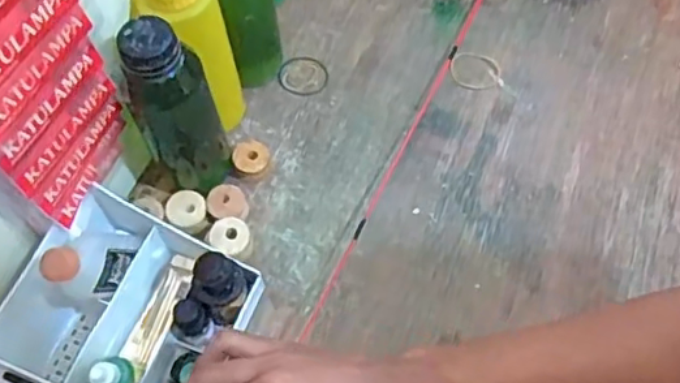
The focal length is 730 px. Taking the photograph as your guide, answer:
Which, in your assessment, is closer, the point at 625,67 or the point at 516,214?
the point at 516,214

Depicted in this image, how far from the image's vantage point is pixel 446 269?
2.081ft

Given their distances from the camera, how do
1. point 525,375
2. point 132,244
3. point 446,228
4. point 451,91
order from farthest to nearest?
1. point 451,91
2. point 446,228
3. point 132,244
4. point 525,375

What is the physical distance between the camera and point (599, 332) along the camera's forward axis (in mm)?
418

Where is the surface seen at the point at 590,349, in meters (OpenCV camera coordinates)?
(0.144, 0.090, 0.416)

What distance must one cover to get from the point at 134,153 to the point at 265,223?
0.427 ft

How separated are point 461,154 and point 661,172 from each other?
0.187m

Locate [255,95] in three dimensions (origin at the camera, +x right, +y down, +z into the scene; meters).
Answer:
(-0.081, -0.093, 0.711)

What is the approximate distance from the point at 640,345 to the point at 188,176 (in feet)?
1.287

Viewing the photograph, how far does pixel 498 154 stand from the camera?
683 millimetres

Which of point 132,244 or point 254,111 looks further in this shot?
point 254,111

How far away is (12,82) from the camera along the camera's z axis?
0.425 m

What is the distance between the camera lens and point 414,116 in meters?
0.704

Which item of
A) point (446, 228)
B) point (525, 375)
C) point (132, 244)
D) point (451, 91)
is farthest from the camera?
point (451, 91)

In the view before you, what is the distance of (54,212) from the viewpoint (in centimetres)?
52.8

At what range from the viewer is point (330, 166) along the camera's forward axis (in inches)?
26.73

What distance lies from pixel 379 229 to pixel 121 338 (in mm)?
230

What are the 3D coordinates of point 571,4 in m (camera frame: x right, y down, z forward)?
(0.246, -0.199, 0.763)

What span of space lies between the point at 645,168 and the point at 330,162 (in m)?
0.297

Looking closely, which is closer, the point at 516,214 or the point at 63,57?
the point at 63,57

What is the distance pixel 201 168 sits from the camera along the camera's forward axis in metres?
0.637

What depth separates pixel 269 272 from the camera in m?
0.630

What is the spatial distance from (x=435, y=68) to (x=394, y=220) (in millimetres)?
174
